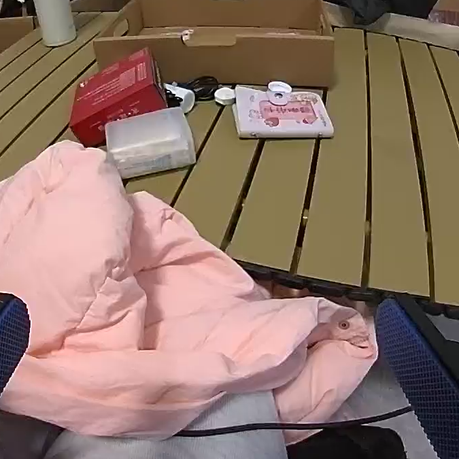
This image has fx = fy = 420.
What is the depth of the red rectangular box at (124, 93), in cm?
44.9
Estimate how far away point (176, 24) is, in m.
0.697
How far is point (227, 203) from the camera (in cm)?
38.0
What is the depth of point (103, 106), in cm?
42.7
